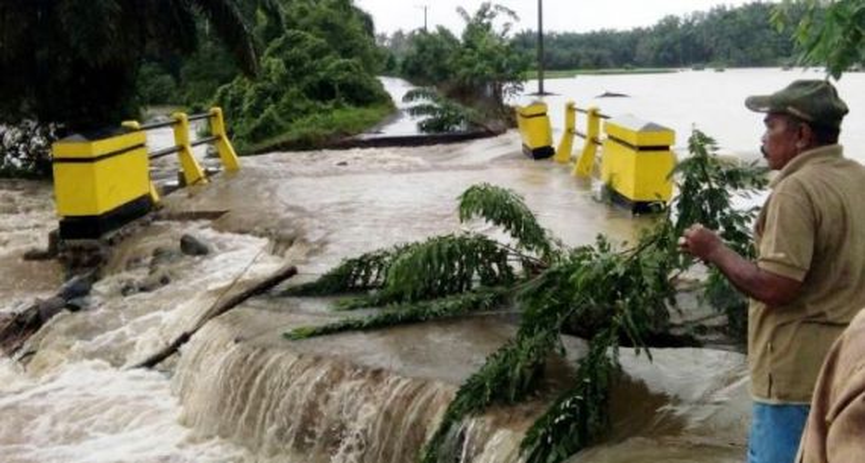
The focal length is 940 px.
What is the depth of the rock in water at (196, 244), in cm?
957.0
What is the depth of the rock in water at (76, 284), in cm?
902.3
